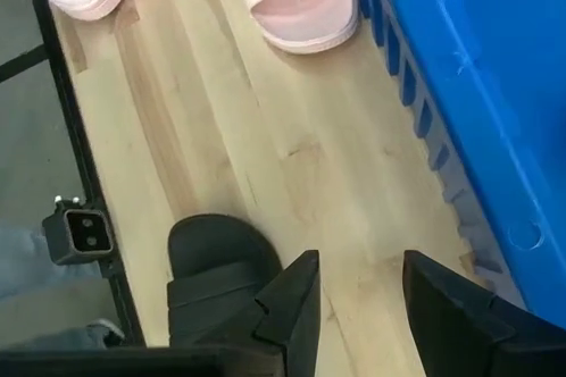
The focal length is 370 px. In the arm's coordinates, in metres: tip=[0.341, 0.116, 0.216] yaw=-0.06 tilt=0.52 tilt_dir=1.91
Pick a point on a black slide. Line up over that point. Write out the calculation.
Black slide: pixel (224, 257)
Going straight down, the gripper lands at: (403, 253)
Offset right in the picture ~ -0.144 m
Offset up in the picture ~ -0.004 m
Picture right, in the arm's axes = (cos(yaw), sin(yaw)) = (cos(-0.06), sin(-0.06)) = (0.998, -0.060)
Picture up, in the arm's axes = (-sin(yaw), cos(yaw)) = (0.060, 0.998)
Move = offset right * picture right + offset up * picture up = -0.144 * (0.998, -0.060) + (-0.004) * (0.060, 0.998) = (-0.144, 0.005) m
New position = tip + move = (0.341, 0.116) + (-0.144, 0.005) = (0.197, 0.121) m
Length of the move = sqrt((-0.144)**2 + 0.005**2) = 0.144 m
Already lined up (within 0.02 m)? 0.144 >= 0.02, so no
